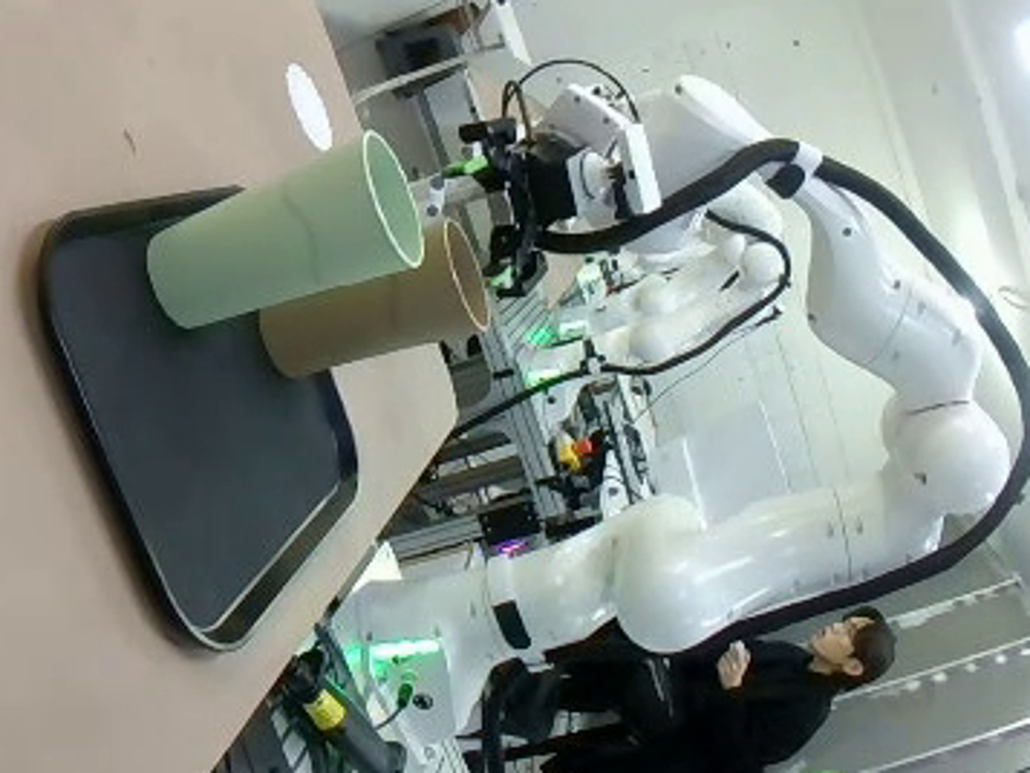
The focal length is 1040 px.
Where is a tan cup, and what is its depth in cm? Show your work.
Pixel: (419, 307)
Opposite edges: (279, 366), (478, 268)
Size in the image = √((478 - 279)² + (366 - 268)²) = 222 px
Actual size ≈ 16.4 cm
Depth = focal length × actual size / size in the image = 1040 × 16.4 / 222 = 76.8 cm
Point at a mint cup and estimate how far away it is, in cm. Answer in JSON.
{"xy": [336, 223], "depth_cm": 58.3}
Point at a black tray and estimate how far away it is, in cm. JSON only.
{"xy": [226, 460], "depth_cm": 66.4}
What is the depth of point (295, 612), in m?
0.70
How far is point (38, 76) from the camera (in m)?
0.56
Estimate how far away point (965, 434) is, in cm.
93.1
